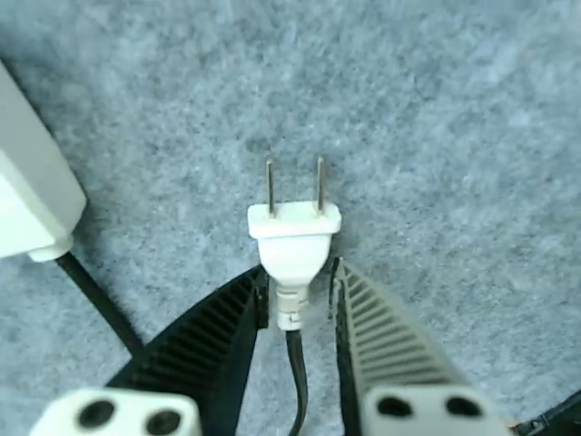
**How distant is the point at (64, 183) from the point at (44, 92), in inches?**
around 0.8 inches

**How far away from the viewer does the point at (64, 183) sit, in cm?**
around 10.0 centimeters

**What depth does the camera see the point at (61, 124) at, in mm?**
around 99 millimeters

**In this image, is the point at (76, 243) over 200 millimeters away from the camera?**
no

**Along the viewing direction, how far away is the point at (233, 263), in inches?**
around 5.0 inches

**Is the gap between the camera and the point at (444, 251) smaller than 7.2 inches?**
yes

